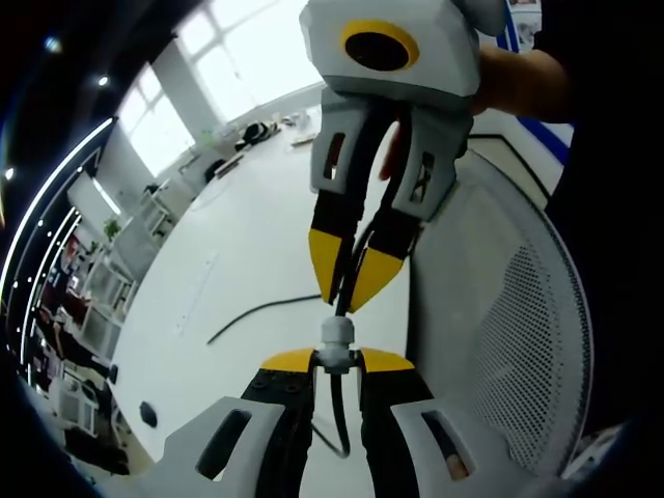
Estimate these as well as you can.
[request] Relative to the camera, is the spot at pixel (312, 100) farther off than the spot at pixel (261, 121)?
[reply] yep
[request] Is the spot at pixel (234, 178) farther from the camera than the spot at pixel (372, 417)?
[reply] yep
[request] How far back from the lens is the spot at pixel (217, 175)? Round it.
[reply] Looks like 1.20 m.
[request] Could you check if the spot at pixel (278, 284) is closer to the camera than 0.9 m?
[reply] yep
